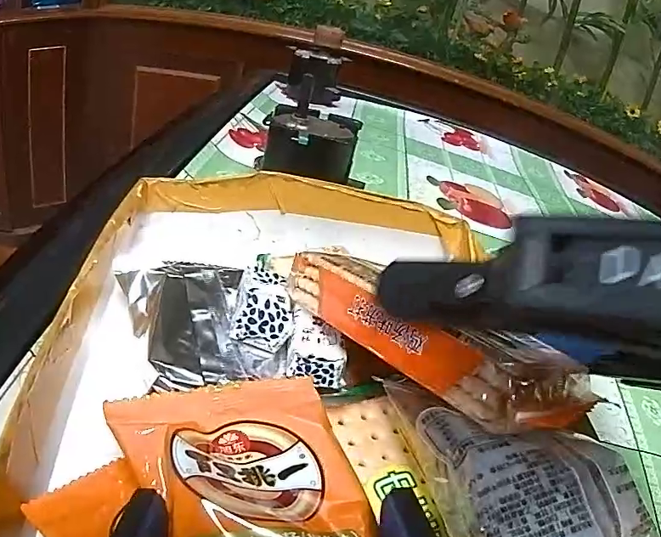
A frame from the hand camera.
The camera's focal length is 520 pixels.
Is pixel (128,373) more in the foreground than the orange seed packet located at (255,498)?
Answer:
no
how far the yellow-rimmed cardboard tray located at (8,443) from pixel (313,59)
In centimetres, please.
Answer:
54.4 centimeters
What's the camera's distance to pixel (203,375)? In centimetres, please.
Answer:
17.4 centimeters
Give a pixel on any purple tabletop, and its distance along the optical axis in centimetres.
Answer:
not in this picture
